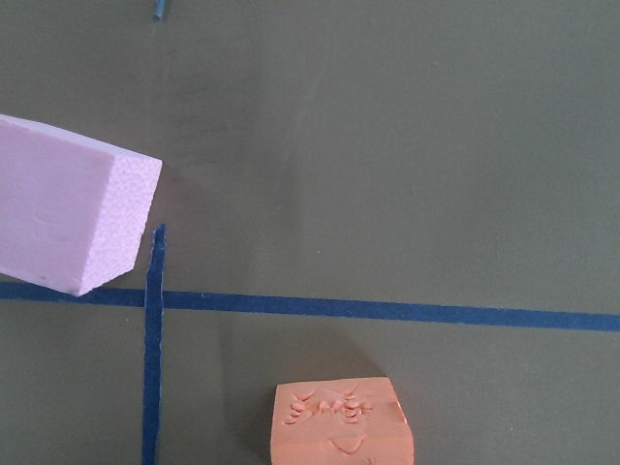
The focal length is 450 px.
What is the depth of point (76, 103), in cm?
22.9
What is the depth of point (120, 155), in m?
0.179
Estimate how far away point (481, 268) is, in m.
0.244
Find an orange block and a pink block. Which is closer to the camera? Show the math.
Orange block: pixel (341, 423), depth ≈ 20.4 cm
Pink block: pixel (73, 219), depth ≈ 17.7 cm
Compare the depths: 17.7 < 20.4
Answer: pink block
